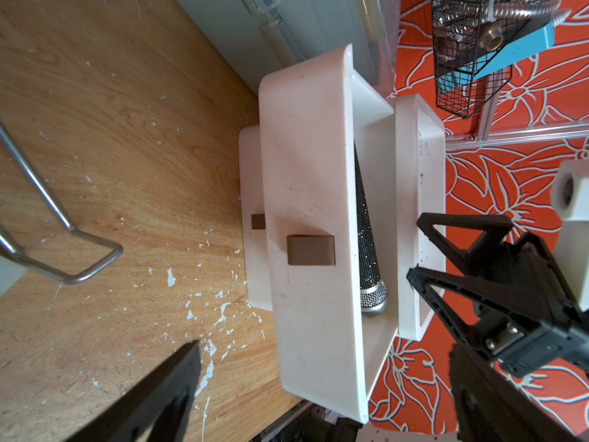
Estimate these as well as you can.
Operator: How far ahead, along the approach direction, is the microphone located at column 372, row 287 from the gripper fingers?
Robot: 6.3 in
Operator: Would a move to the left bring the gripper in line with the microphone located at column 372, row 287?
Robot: Nope
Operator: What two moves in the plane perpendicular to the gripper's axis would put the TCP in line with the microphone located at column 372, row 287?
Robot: Right by 2.4 in, down by 4.5 in
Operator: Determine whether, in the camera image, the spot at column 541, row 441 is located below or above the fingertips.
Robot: Below
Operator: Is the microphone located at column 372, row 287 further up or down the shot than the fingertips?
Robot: Up
